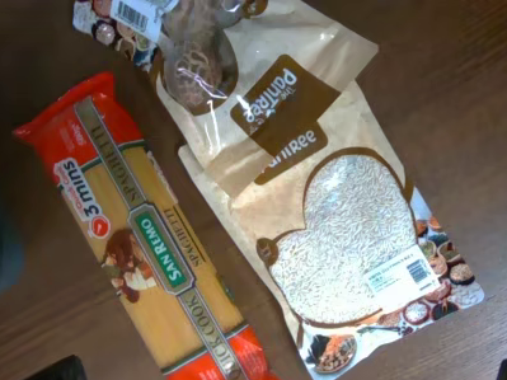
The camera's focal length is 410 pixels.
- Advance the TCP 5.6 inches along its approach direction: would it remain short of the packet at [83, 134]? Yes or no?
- yes
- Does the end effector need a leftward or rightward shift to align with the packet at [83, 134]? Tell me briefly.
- Going by the photo, left.
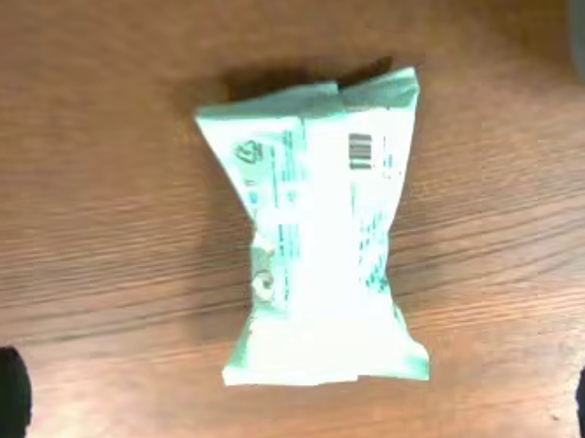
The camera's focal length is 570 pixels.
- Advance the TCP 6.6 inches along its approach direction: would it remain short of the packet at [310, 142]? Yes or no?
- no
